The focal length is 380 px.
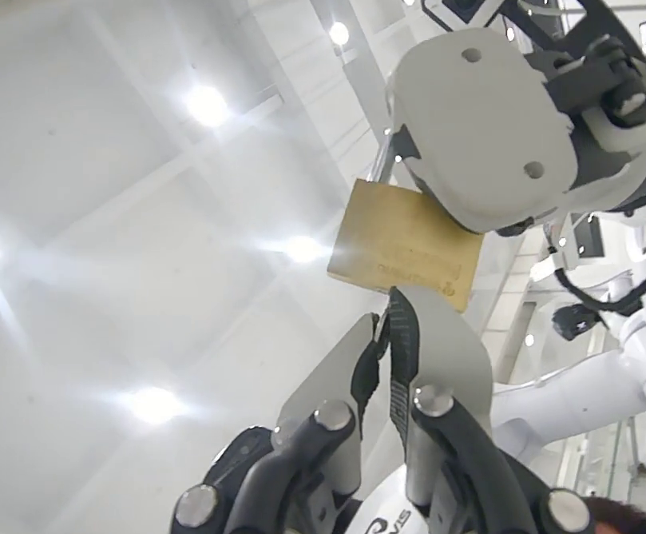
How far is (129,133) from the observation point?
10.228 ft

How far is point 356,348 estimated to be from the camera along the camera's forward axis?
0.115 m

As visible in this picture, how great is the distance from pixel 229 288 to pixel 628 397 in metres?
3.323

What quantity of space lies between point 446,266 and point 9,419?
125.75 inches

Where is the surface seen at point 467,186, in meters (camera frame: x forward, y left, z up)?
(0.121, -0.047, 0.026)

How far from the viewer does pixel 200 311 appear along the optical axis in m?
3.321

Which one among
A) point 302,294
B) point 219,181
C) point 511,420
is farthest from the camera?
point 302,294

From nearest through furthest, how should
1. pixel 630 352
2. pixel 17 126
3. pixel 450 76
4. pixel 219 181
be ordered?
pixel 450 76 → pixel 630 352 → pixel 17 126 → pixel 219 181

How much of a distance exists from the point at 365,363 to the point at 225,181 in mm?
3604

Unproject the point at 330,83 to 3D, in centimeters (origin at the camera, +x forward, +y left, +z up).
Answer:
(402.5, -10.1, 185.3)

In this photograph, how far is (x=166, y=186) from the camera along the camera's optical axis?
3249 mm

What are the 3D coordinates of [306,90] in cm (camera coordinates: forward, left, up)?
(383.7, 13.2, 168.8)

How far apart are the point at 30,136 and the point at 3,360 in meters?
1.461

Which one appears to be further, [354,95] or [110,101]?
[354,95]

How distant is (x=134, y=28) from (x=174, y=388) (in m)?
2.789

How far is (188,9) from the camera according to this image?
11.349 ft

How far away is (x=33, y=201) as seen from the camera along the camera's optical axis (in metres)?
2.655

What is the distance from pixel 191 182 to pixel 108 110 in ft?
2.433

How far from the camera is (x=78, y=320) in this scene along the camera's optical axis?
277.9cm

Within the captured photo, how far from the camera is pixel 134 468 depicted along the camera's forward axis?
2851 millimetres

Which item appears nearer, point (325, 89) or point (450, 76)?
point (450, 76)

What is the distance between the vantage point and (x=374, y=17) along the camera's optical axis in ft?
15.043

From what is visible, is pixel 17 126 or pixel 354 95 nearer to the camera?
pixel 17 126
